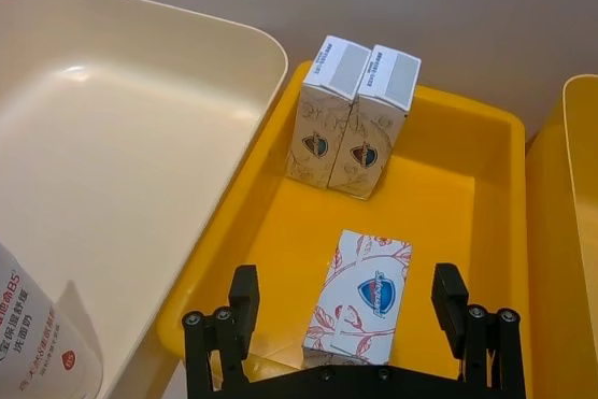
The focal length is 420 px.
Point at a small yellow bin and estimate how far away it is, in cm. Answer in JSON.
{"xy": [449, 198], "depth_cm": 35.4}
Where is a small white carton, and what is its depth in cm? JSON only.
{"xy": [333, 77], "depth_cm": 27.3}
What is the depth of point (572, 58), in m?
0.292
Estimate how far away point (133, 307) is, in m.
0.273
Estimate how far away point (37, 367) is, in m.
0.183
